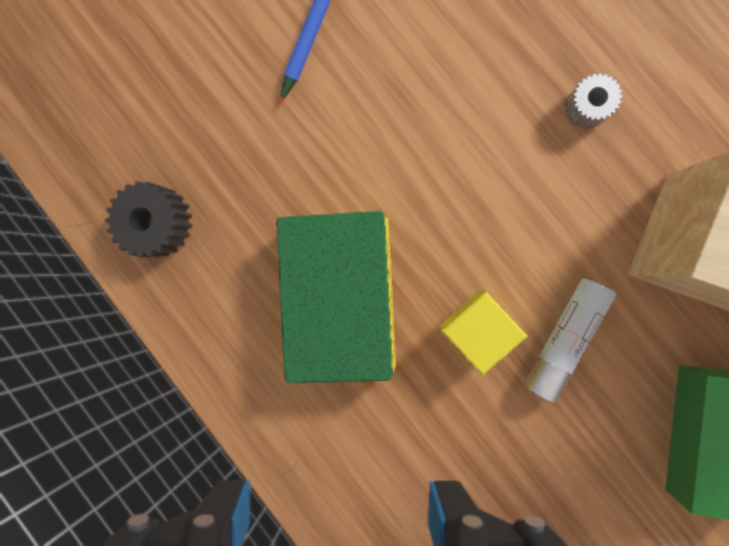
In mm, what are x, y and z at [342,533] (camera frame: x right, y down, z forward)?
(-13, 150, 298)

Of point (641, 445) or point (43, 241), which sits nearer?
point (641, 445)

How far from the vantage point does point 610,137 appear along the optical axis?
27.8 centimetres

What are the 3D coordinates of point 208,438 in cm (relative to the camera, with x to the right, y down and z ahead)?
(-28.8, 30.6, 95.6)

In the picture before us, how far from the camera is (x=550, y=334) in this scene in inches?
11.14

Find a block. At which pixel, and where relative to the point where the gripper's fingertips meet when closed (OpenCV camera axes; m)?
(483, 332), offset (0.066, -0.036, 0.111)

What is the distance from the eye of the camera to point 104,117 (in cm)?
31.2

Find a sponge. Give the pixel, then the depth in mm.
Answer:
[336,297], 263 mm

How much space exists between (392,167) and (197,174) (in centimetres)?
11.5

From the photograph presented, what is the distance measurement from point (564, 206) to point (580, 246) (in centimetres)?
2.3

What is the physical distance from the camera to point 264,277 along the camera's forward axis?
11.87 inches

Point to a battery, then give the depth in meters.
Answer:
[570, 340], 0.264 meters

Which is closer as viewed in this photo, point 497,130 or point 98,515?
point 497,130

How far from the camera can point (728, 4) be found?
271 mm

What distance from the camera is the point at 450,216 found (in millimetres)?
289

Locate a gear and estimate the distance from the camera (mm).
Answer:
[137,216], 297 mm

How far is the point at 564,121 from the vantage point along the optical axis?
0.28 metres

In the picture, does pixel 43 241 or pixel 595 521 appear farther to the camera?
pixel 43 241

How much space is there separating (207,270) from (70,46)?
16.1 centimetres

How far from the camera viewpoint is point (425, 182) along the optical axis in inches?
11.42

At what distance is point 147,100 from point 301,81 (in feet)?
0.31
